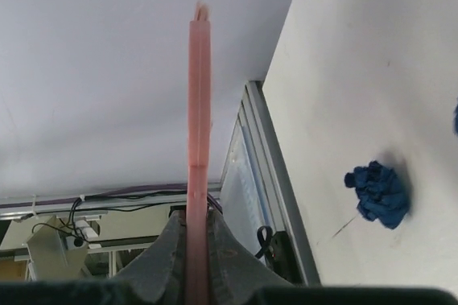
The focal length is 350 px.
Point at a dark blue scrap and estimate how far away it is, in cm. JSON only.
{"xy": [373, 179], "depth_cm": 19.6}
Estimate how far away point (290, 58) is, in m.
0.330
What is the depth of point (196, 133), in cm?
14.0
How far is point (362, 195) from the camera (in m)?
0.198
